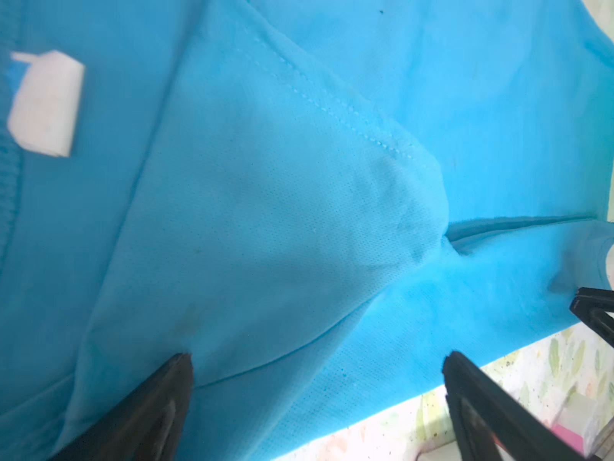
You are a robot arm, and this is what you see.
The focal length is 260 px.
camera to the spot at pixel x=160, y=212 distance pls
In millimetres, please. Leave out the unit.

96

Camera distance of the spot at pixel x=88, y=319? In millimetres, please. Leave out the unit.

92

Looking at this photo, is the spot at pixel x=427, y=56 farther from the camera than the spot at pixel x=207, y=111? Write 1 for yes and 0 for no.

1

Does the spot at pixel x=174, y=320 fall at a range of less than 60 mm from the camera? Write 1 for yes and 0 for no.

0

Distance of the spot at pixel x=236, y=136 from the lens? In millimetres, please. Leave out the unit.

102

